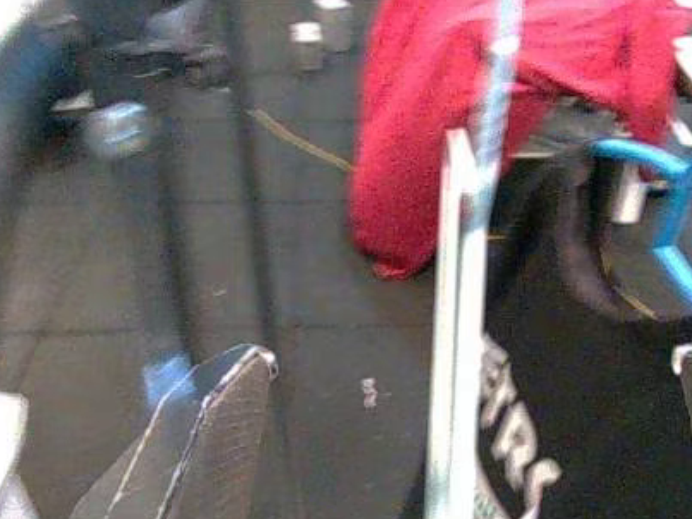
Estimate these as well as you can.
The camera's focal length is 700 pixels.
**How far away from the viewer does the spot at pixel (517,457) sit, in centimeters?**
34.9 cm

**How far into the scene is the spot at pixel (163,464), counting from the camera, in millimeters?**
79 mm

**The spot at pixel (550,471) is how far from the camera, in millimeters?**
320 mm

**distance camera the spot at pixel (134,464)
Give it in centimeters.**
8.0 cm

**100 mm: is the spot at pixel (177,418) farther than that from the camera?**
No

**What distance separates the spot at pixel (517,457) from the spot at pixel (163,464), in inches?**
11.9 in

